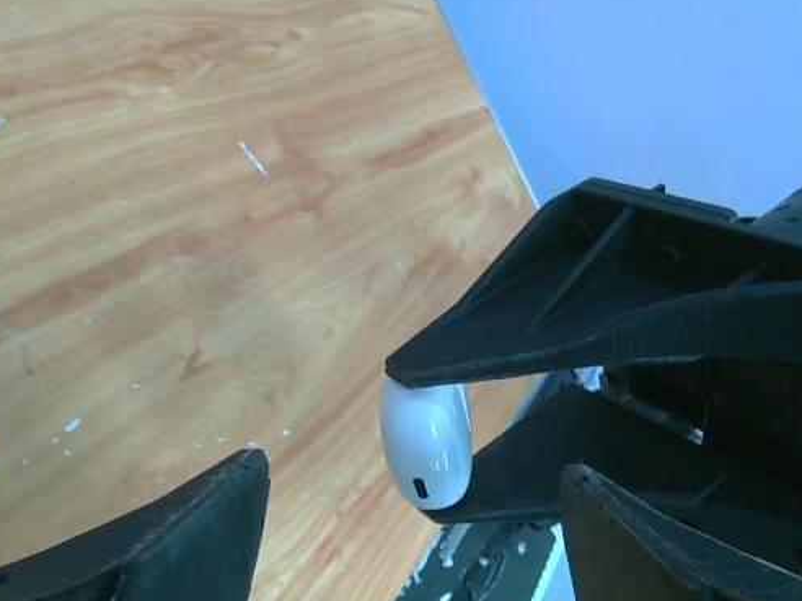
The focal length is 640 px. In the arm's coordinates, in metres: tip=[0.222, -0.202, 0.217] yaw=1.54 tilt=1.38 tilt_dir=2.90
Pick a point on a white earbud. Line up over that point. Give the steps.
White earbud: at (424, 421)
Spot straight below the gripper: (68, 549)
Offset right in the picture: about 0.012 m
Offset up in the picture: about 0.015 m
Picture right, in the arm's axes = (cos(yaw), sin(yaw)) = (cos(1.54), sin(1.54)) = (0.031, 1.000)
Picture up, in the arm's axes = (-sin(yaw), cos(yaw)) = (-1.000, 0.031)
Move = offset right * picture right + offset up * picture up = 0.012 * (0.031, 1.000) + 0.015 * (-1.000, 0.031) = (-0.015, 0.012) m
New position = tip + move = (0.222, -0.202) + (-0.015, 0.012) = (0.207, -0.190) m
Distance to move = sqrt((-0.015)^2 + 0.012^2) = 0.019 m
Lined up to begin with (within 0.02 m)? 0.019 < 0.02, so yes
